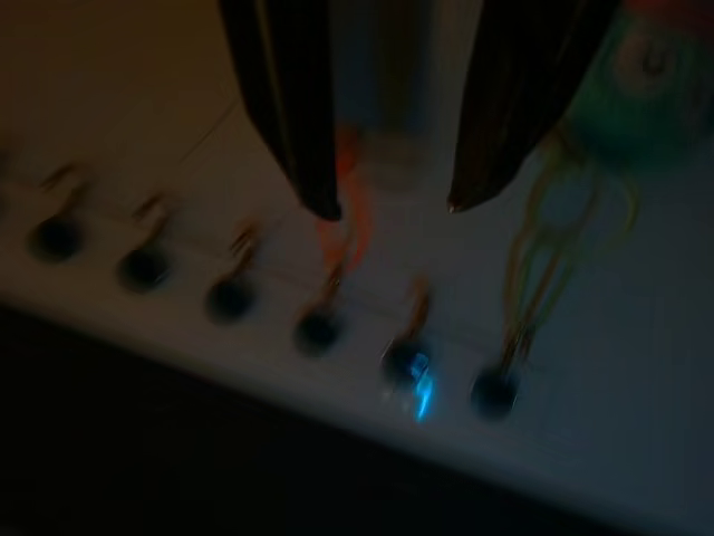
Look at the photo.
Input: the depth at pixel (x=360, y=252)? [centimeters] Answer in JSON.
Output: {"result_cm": 18.7}
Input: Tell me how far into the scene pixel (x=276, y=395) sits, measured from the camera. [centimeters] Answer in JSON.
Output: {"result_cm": 18.6}
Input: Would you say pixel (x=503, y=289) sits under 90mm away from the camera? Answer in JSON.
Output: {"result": false}
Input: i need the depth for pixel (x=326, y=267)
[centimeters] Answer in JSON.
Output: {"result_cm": 18.7}
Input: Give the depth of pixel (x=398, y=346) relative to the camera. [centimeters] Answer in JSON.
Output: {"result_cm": 18.6}
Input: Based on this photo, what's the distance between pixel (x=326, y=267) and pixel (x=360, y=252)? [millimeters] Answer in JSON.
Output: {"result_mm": 16}
